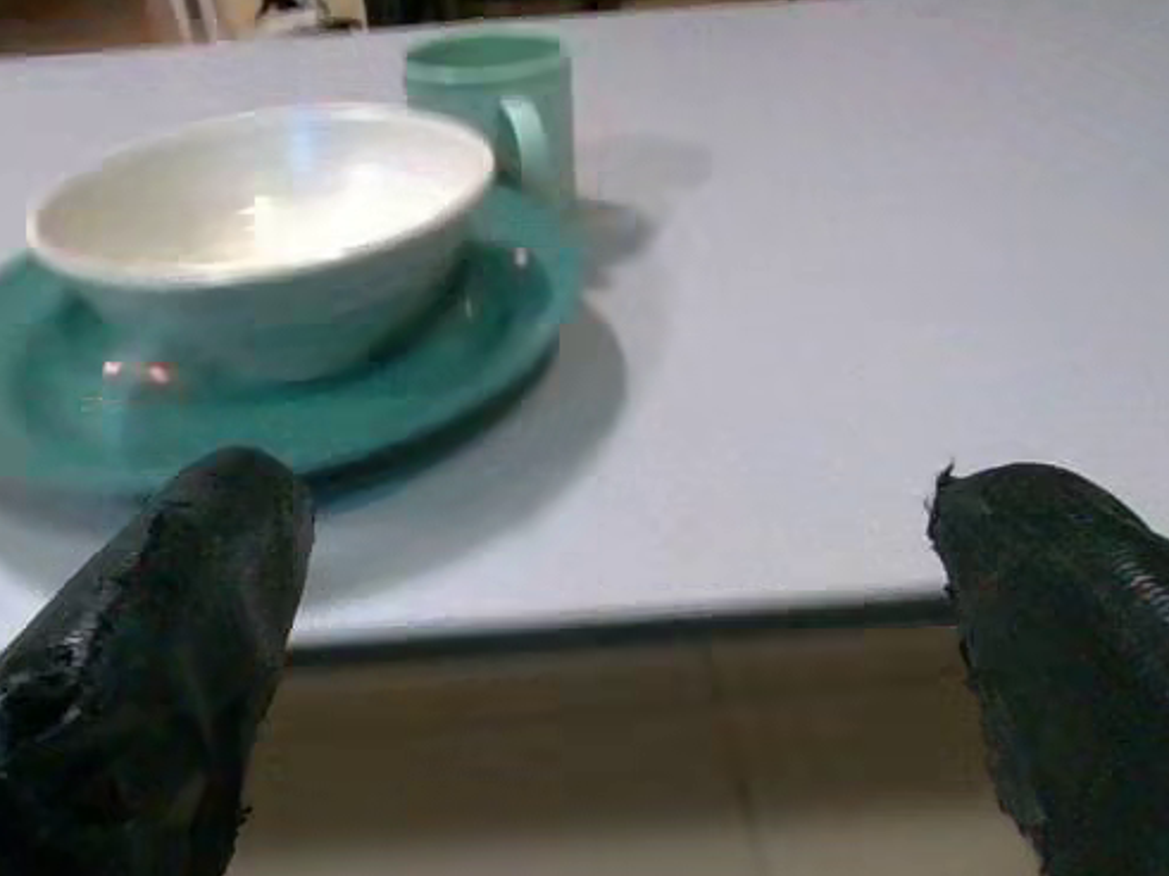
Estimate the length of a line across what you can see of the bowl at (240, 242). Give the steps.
Physical size ≈ 13.3 cm
Edge pixels: (29, 242), (463, 242)
Size in the image = 463 - 29 = 434 px
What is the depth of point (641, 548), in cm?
25.6
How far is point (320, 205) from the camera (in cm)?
36.4
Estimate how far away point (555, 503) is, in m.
0.274
